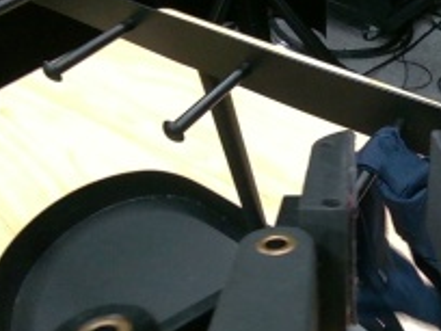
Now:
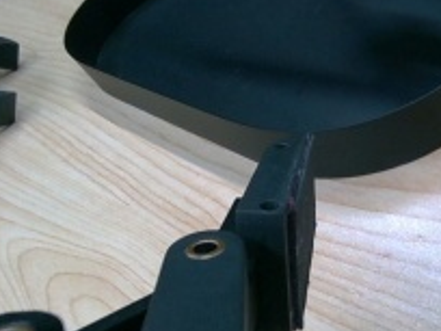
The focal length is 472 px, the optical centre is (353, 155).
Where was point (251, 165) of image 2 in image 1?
out of view
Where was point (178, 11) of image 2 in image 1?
[113, 255]
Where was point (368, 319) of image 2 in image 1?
out of view
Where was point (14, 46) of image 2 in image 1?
out of view
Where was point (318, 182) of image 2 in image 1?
out of view
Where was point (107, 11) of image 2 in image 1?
[37, 240]
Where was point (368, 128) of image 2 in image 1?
out of view
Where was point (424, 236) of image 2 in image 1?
out of view
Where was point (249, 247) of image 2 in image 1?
on the gripper
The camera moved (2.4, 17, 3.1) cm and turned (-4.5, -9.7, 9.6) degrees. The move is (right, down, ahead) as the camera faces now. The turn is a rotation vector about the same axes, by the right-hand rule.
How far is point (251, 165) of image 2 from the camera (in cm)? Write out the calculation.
Match in image 1: out of view, so can't triangulate
Estimated depth ≈ 21.5 cm
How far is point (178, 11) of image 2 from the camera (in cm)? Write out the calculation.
Match in image 1: (113, 255)
Lens distortion: small
Without the rotation = (113, 255) rotated by (4.5, 9.7, -9.6) degrees = (224, 241)
Shift in y = 241 − 11 = 230 px
Pixels from centre = 241 − 155 = 86 px
Depth = (focal length × move down − pixels from centre × move ahead) / shift = (472 × 17 − 86 × 3.1) / 230 = (8024 − 266.6) / 230 = 7757.4 / 230 = 33.7 cm
